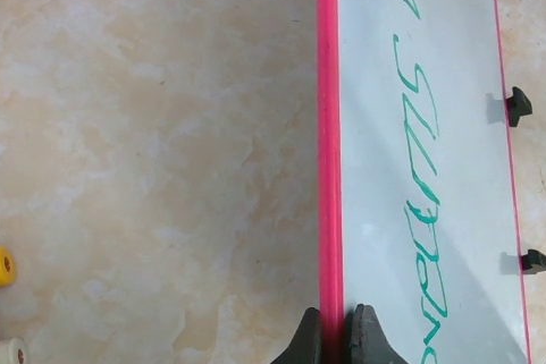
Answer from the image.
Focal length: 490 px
Q1. Which way should the camera pan to bring the red-rimmed whiteboard at column 418, row 197 to the centre of the view, right or left?
A: right B: left
A1. A

Q2. Suppose a toy car drives from the red-rimmed whiteboard at column 418, row 197 straight to the photo's right side. Does it have to cross the middle of the photo?
A: yes B: no
A2. B

